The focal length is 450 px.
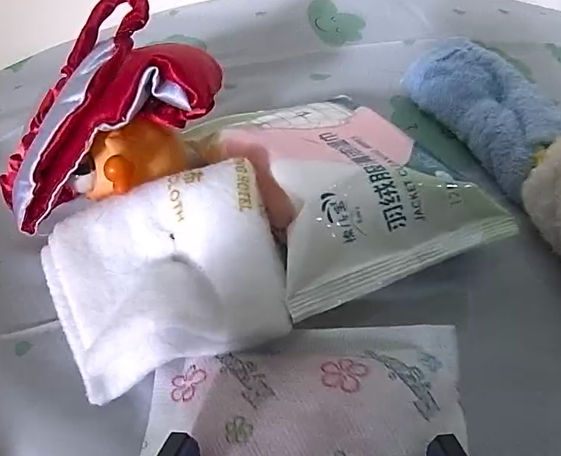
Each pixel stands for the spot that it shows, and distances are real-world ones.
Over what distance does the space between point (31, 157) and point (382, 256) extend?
0.437ft

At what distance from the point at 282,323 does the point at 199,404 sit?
3.5 centimetres

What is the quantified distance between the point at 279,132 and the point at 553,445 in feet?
0.517

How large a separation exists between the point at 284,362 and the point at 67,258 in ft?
0.273

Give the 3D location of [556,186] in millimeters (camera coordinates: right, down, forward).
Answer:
(100, -20, 144)

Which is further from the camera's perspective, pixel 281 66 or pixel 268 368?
pixel 281 66

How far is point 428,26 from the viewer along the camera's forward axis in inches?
13.21

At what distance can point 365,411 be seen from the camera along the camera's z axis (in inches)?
4.69

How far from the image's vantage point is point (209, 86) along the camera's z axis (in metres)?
0.164

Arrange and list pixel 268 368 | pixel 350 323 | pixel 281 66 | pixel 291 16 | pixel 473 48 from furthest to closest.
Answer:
pixel 291 16 > pixel 281 66 > pixel 473 48 > pixel 350 323 > pixel 268 368

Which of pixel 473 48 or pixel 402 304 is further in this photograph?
pixel 473 48

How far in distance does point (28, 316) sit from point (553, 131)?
244 millimetres

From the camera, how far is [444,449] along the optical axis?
0.094m

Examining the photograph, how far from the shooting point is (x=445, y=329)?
0.457 ft

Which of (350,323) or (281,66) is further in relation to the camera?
(281,66)

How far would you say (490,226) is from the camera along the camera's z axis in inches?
6.12

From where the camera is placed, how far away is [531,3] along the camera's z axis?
0.414 m

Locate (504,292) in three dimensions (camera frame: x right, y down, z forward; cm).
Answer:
(8.7, 2.2, 16.0)

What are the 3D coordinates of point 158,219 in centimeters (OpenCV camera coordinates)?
(-4.1, -0.4, 14.9)

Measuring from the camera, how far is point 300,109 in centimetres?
21.0

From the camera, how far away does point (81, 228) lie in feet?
0.491

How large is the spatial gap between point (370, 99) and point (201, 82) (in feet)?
0.435

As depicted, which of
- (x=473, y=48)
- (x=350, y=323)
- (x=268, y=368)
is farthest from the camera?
(x=473, y=48)
